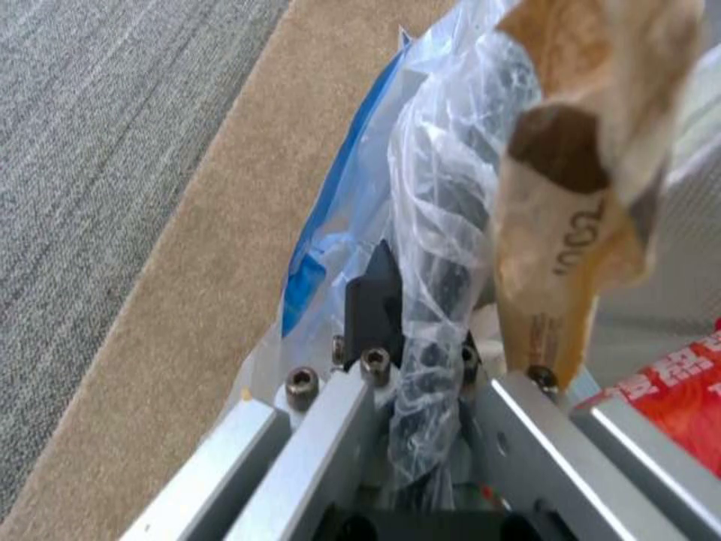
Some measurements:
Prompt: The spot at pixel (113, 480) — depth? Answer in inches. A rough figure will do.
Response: approximately 13 in

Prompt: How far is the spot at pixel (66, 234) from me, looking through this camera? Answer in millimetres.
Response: approximately 403 mm

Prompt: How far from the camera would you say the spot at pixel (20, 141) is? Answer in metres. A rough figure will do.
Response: approximately 0.43 m

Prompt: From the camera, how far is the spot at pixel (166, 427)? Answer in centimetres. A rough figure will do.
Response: approximately 36 cm

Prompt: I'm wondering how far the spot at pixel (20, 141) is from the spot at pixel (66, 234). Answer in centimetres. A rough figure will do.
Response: approximately 11 cm

